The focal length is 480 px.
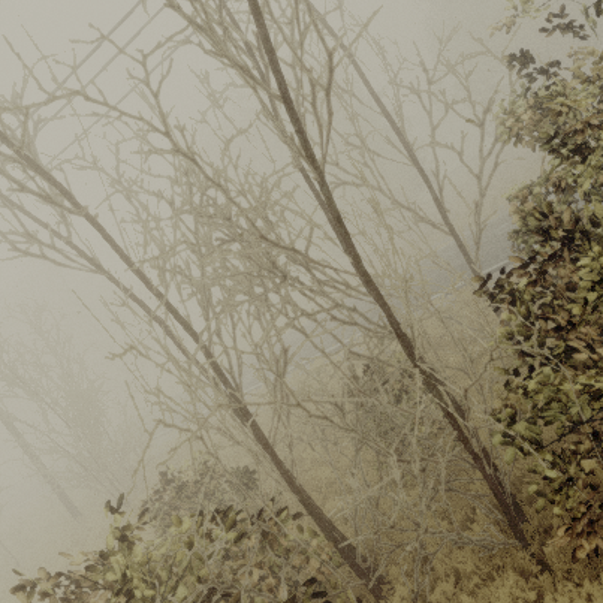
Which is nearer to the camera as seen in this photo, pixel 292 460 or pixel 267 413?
pixel 292 460

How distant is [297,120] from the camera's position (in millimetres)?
3852

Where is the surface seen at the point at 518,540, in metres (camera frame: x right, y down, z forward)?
(2.71, 2.91, 6.13)

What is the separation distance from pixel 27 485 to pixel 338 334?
30399mm

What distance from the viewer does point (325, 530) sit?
21.5ft

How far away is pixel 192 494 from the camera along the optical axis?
1023 centimetres

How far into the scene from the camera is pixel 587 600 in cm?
492

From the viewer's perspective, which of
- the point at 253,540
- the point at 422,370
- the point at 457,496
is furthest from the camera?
the point at 457,496

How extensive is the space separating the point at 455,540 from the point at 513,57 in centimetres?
614

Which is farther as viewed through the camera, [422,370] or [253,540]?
[253,540]

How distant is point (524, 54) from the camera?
584cm

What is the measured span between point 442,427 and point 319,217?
97.1 feet

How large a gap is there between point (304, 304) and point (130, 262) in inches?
1152

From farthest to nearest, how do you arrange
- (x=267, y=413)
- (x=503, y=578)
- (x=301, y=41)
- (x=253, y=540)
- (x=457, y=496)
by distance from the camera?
(x=267, y=413), (x=457, y=496), (x=503, y=578), (x=253, y=540), (x=301, y=41)

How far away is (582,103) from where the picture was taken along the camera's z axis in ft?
11.4

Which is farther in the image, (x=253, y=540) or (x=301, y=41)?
(x=253, y=540)

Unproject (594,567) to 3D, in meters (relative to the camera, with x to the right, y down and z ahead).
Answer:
(3.42, 3.04, 5.72)

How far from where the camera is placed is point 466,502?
733cm

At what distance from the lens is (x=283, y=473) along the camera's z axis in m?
6.42

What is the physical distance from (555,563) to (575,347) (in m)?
2.82

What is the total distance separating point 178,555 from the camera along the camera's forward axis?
5.13 metres

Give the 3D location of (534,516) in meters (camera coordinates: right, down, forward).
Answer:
(3.15, 2.83, 6.58)
